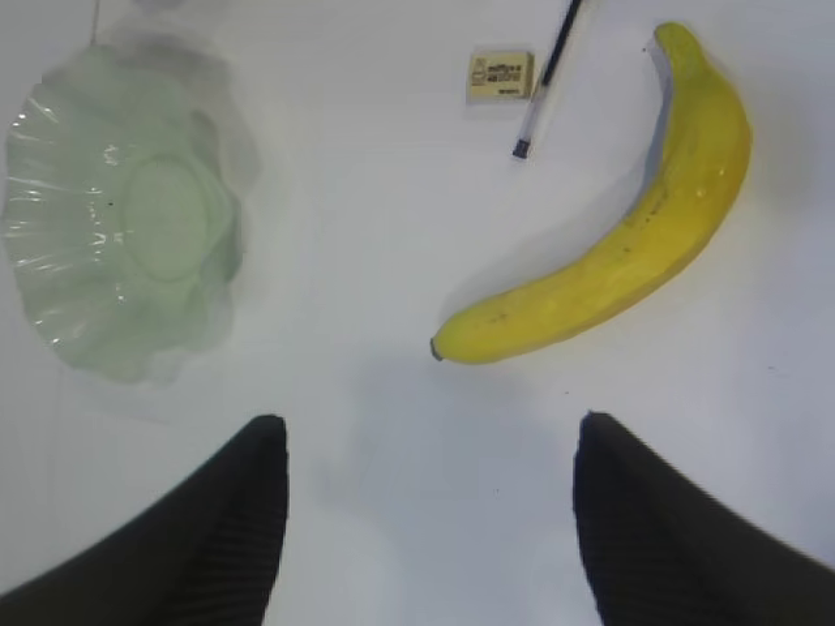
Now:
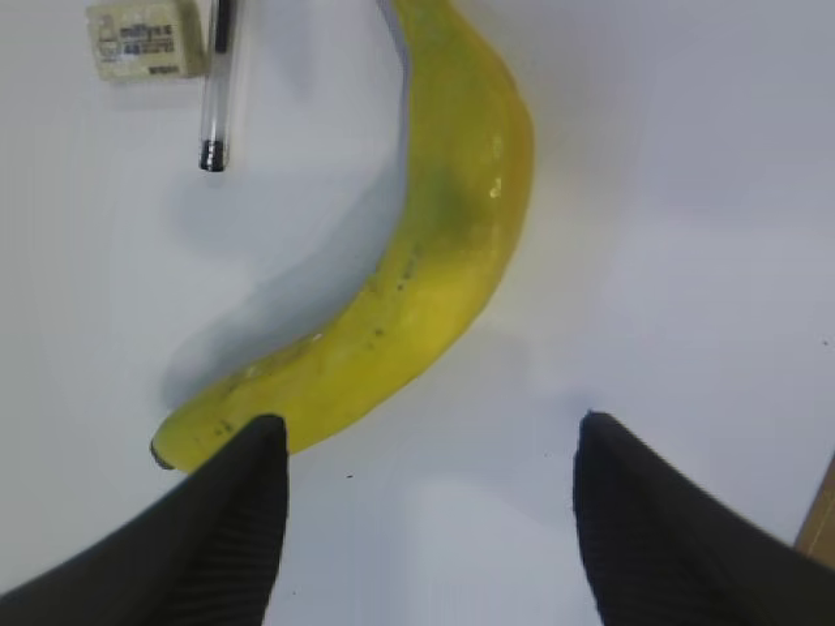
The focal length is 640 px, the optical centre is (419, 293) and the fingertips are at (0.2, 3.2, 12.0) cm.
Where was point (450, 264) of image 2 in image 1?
[685, 208]
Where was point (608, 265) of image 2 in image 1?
[789, 250]
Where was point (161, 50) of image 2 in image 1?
[510, 79]
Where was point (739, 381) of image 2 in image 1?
out of view
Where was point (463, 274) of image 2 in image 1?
[691, 219]
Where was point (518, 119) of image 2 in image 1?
[744, 133]
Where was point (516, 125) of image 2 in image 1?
[741, 133]
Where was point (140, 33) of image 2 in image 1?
[500, 69]
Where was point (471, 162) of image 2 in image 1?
[710, 149]
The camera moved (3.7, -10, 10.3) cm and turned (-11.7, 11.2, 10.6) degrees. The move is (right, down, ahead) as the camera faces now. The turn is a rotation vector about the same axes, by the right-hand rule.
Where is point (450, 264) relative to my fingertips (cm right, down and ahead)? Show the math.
In image 1: (685, 208)
Lens distortion: small
Without the rotation = (685, 208) rotated by (11.7, -11.2, -10.6) degrees = (527, 42)
Parallax in y = 42 - 264 = -222 px
Pixels from centre = 42 - 293 = -251 px
Depth = (focal length * move down - pixels from centre * move ahead) / parallax = (640 * (-10) - (-251) * 10.3) / (-222) = (-6400 - (-2585.3)) / (-222) = -3814.7 / (-222) = 17.2 cm
Right of the camera = (x - centre x) * depth / focal length = (450 - 419) * 17.2 / 640 = 0.8 cm
Down from the camera = (y - centre y) * depth / focal length = (264 - 293) * 17.2 / 640 = -0.8 cm
From the fingertips = (right, down, depth) - fingertips = (0.8, -0.8, 17.2) - (0.2, 3.2, 12.0) = (0.6, -4.0, 5.2) cm
Between the fingers? no
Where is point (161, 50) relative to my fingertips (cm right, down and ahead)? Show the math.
In image 1: (510, 79)
Lens distortion: small
Without the rotation = (510, 79) rotated by (11.7, -11.2, -10.6) degrees = (330, -81)
Parallax in x = 330 - 161 = 169 px
Pixels from centre = 330 - 419 = -89 px
Depth = (focal length * move right - pixels from centre * move ahead) / parallax = (640 * 3.7 - (-89) * 10.3) / 169 = (2368 - (-916.7)) / 169 = 3284.7 / 169 = 19.4 cm
Right of the camera = (x - centre x) * depth / focal length = (161 - 419) * 19.4 / 640 = -7.8 cm
Down from the camera = (y - centre y) * depth / focal length = (50 - 293) * 19.4 / 640 = -7.4 cm
From the fingertips = (right, down, depth) - fingertips = (-7.8, -7.4, 19.4) - (0.2, 3.2, 12.0) = (-8.0, -10.6, 7.4) cm
Between the fingers? no
